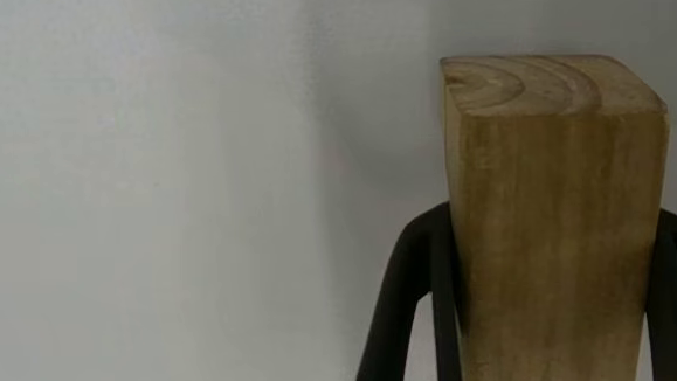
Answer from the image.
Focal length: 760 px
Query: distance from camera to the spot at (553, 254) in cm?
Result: 10.0 cm
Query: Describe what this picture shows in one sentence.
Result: A rectangular wooden block with visible grain is held between the black fingers of a gripper, in front of a plain pale grey surface.
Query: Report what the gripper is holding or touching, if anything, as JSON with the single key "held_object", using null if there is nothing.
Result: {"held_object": "wooden block"}
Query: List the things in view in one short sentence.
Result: A wooden block, two black gripper fingers and a plain pale grey surface are in view.
